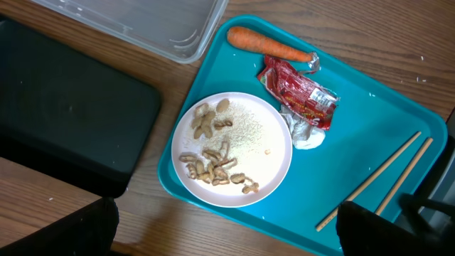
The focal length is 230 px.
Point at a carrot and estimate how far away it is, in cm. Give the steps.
Pixel: (245, 39)
Edges: (227, 33), (310, 60)
Size in pixels = √((310 − 227)² + (60 − 33)²) = 87 px
Actual size ≈ 12.8 cm
Depth = focal length × actual size ÷ size in pixels = 230 × 12.8 ÷ 87 = 33.8 cm
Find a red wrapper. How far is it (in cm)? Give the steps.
Pixel: (299, 92)
Edges: (265, 69), (331, 116)
Size in pixels = √((331 − 265)² + (116 − 69)²) = 81 px
Actual size ≈ 12.2 cm
Depth = focal length × actual size ÷ size in pixels = 230 × 12.2 ÷ 81 = 34.6 cm
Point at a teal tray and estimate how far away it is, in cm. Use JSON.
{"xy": [378, 117], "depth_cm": 37.6}
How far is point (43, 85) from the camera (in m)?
0.344
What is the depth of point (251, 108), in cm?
35.7
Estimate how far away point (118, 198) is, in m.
0.390
